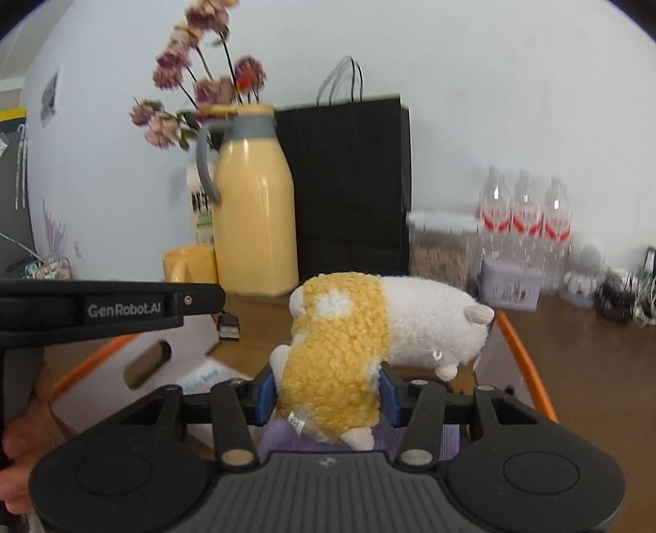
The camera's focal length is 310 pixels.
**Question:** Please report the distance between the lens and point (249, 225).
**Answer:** 43.9 centimetres.

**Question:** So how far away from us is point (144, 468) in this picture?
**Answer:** Approximately 4.6 centimetres.

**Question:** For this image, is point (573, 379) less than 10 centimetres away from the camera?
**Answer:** no

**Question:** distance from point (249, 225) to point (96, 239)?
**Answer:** My estimate is 115.3 centimetres.

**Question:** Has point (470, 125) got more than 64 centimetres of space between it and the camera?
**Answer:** no

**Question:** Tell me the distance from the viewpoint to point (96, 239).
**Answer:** I'd estimate 108.2 centimetres.

